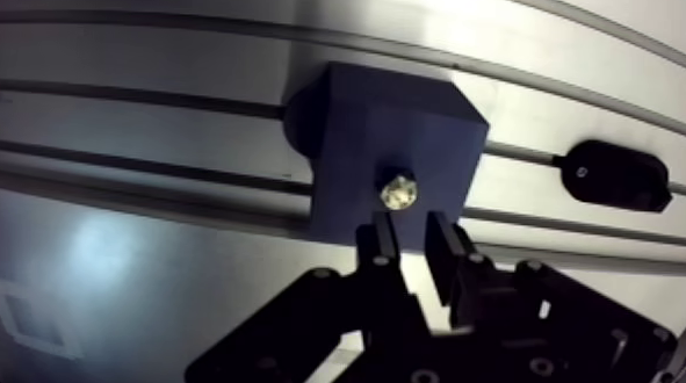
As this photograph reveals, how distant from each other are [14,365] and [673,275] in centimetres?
70.5

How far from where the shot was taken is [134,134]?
0.874 feet

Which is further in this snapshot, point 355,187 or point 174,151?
point 174,151

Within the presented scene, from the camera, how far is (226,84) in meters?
0.25

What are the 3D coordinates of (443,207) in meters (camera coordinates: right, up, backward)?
(0.050, -0.008, -0.217)

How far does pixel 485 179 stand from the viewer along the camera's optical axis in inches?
11.41

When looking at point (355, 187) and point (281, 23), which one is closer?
point (355, 187)

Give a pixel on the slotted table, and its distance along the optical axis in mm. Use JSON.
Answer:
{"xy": [131, 67], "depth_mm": 245}

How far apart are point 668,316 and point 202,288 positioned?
1.478 feet

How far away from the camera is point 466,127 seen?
0.20 metres

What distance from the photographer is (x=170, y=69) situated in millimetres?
247

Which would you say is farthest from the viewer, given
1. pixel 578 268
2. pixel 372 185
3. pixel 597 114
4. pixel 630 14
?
pixel 578 268

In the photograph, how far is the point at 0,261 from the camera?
307 millimetres

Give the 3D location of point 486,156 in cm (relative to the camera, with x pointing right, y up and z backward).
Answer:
(9.4, 2.3, -28.2)

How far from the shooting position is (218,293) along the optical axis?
0.32m

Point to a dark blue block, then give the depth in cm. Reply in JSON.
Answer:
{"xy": [392, 156], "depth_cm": 20.3}

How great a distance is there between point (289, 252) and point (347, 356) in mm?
120

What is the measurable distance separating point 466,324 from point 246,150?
0.624ft

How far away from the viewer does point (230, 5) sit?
0.23 meters
